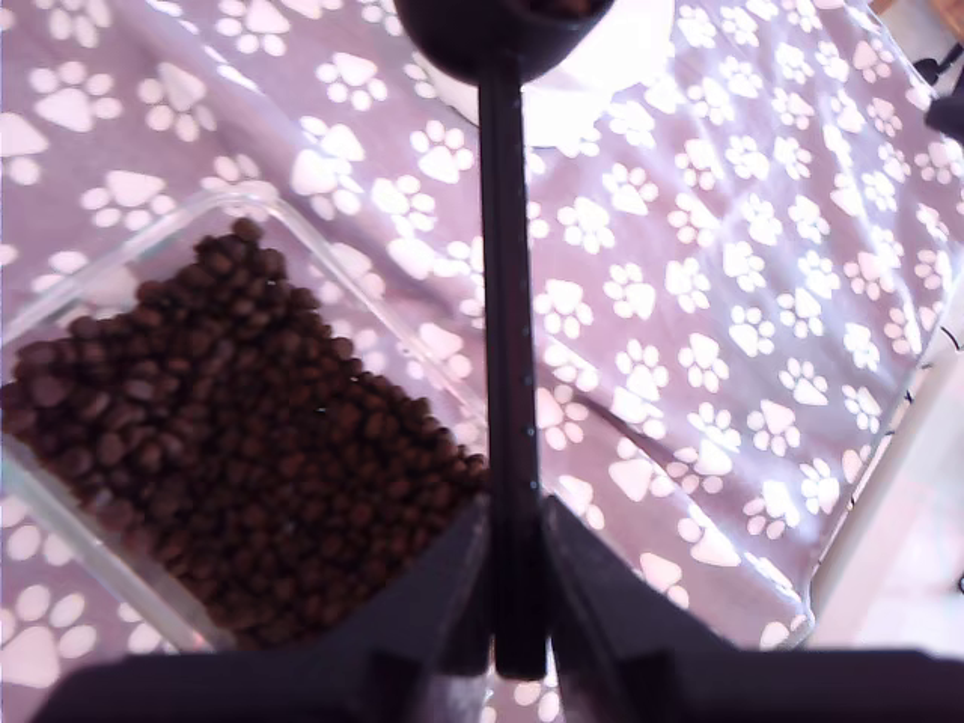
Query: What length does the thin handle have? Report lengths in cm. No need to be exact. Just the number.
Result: 12
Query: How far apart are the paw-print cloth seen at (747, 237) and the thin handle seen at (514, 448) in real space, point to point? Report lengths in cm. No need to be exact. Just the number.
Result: 35
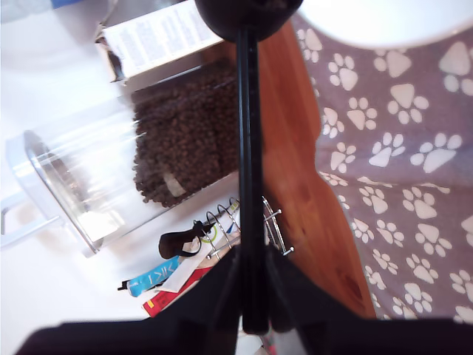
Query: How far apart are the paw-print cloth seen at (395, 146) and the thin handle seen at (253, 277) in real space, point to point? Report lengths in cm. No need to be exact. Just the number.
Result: 21
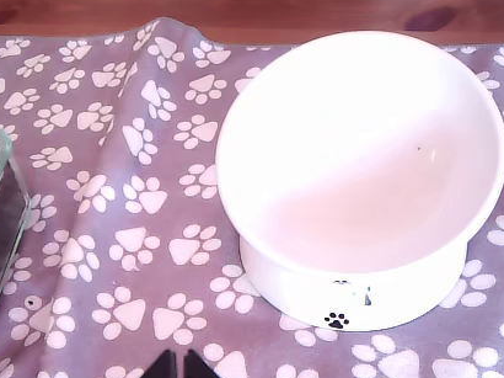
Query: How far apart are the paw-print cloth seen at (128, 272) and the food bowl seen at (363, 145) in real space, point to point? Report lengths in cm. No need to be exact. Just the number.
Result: 15
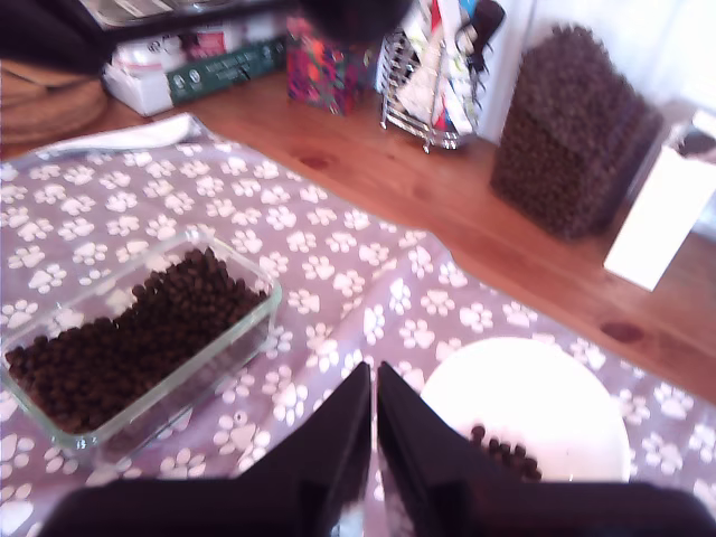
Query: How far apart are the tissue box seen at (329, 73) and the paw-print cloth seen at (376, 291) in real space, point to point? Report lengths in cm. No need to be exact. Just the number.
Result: 39
